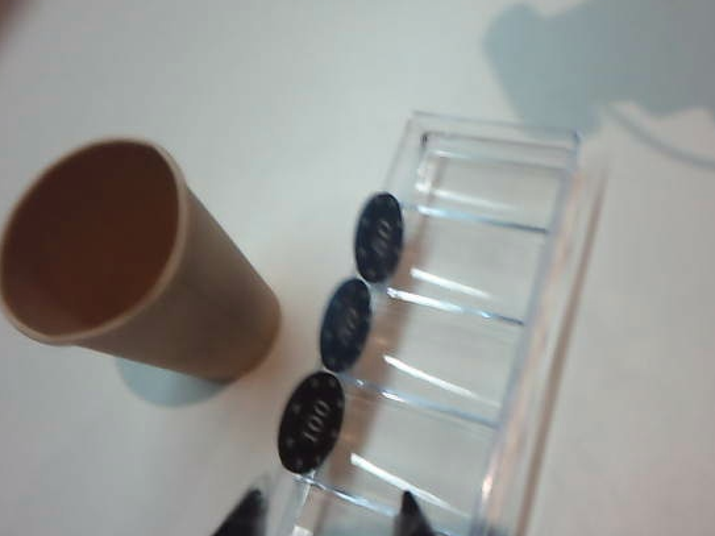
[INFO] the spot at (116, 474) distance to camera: 26.9 cm
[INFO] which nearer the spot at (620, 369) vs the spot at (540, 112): The spot at (620, 369)
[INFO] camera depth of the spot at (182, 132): 34.7 cm
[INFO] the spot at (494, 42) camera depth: 30.4 cm
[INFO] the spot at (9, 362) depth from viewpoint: 31.4 cm
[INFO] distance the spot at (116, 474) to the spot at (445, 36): 26.7 cm
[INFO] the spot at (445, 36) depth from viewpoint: 31.7 cm
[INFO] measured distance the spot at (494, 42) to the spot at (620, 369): 17.7 cm
